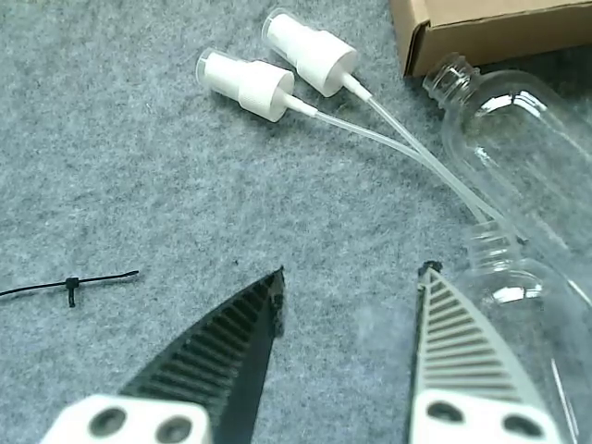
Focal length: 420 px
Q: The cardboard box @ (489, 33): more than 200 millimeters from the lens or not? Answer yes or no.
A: no
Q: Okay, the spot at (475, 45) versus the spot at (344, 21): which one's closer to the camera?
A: the spot at (475, 45)
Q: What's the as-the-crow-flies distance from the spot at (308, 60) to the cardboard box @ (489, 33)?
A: 70 millimeters
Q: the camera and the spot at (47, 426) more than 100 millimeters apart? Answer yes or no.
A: yes
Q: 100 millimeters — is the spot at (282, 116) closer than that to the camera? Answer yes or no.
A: no
